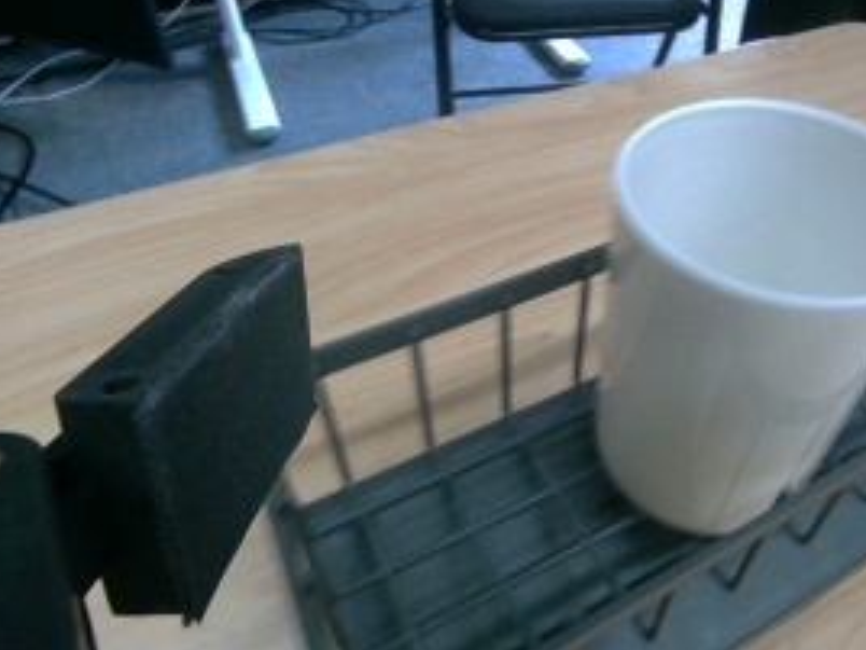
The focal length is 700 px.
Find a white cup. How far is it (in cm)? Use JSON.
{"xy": [751, 315], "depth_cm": 13.2}
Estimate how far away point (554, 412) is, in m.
0.25
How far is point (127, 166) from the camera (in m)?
1.42
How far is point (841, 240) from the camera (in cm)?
18.2
